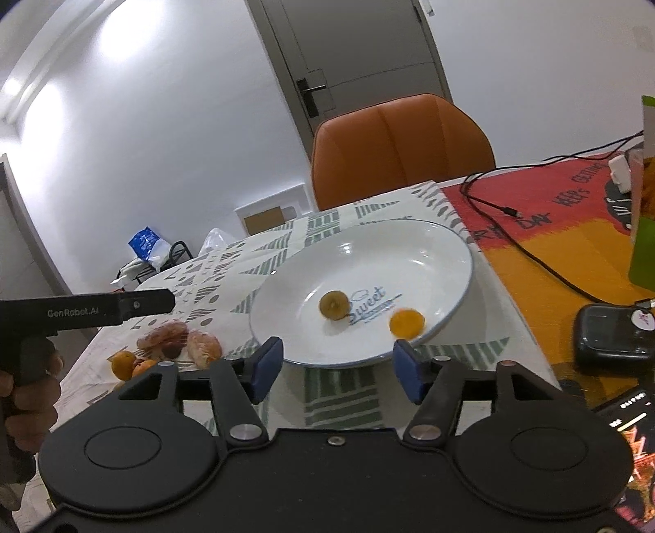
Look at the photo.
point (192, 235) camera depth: 74.4 in
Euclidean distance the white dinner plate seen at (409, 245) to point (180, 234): 77.1 in
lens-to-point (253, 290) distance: 14.9 in
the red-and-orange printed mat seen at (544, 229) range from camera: 11.6 in
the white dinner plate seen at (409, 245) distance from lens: 12.2 in
